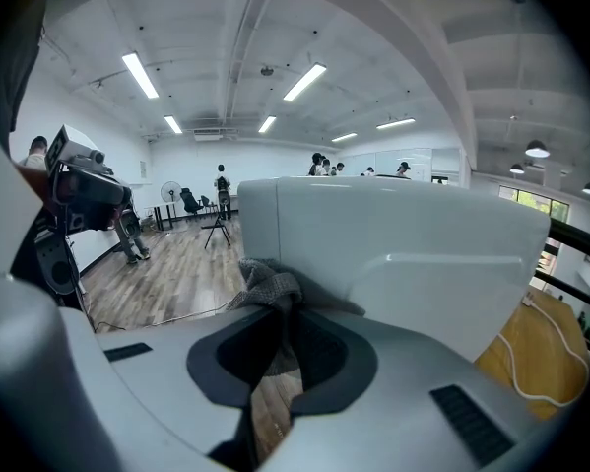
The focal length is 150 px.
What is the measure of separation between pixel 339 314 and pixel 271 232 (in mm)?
72

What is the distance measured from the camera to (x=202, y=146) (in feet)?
13.69

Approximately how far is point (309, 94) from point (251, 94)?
62.20 inches

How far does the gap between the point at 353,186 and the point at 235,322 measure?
110 mm

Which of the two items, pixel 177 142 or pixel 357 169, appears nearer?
pixel 177 142

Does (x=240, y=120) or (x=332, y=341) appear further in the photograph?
(x=240, y=120)

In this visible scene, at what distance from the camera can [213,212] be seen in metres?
5.00

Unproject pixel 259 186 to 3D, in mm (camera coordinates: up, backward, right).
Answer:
(36, -104, -26)

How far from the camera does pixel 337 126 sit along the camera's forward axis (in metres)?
5.09

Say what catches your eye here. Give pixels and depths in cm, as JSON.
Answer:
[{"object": "grey cloth", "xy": [269, 284], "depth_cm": 10.2}]

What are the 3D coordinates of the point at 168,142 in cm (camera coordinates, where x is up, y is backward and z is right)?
(318.3, -357.7, -430.0)

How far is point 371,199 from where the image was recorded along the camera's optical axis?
0.303 feet

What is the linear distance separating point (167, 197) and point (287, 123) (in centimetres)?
495.5

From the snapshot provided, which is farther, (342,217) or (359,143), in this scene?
(359,143)

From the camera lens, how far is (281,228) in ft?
0.35

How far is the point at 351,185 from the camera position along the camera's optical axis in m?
0.10

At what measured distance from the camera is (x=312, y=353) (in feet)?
0.26

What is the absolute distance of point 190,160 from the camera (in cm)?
412.1
